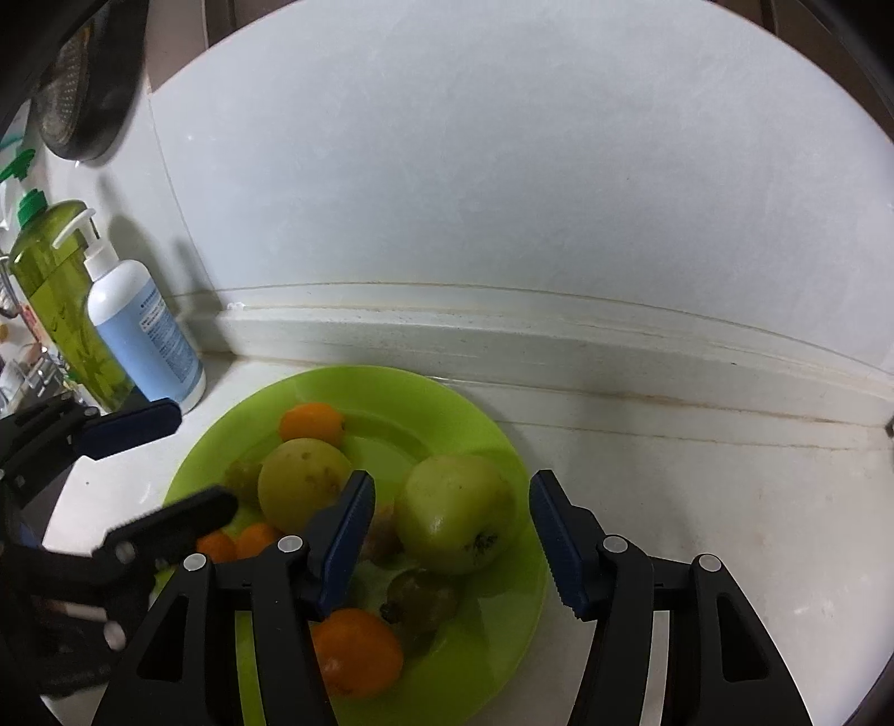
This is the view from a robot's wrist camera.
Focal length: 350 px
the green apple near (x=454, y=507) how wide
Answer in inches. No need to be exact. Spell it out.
Two inches.
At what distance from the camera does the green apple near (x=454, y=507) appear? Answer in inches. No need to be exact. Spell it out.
Four inches.
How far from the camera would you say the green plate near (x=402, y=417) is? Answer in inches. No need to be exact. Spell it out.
Eight inches.
